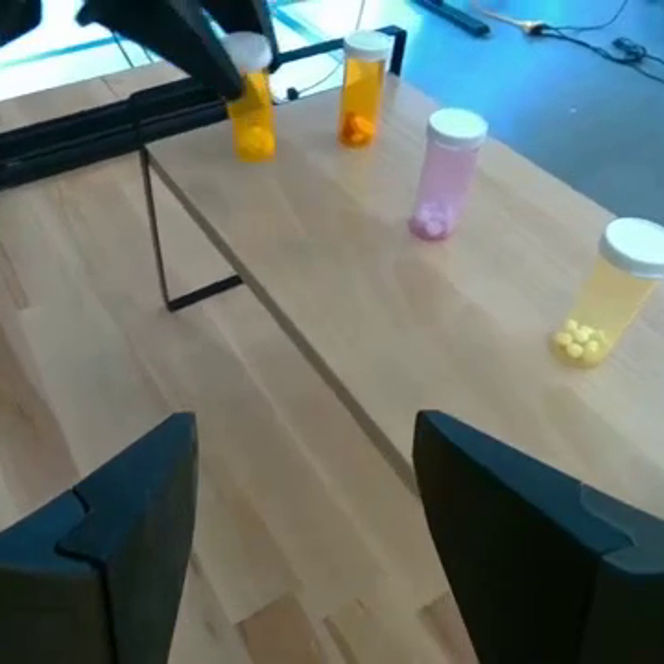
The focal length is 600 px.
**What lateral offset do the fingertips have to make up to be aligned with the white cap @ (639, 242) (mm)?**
Right 127 mm.

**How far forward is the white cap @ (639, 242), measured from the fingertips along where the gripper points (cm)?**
About 11.8 cm.

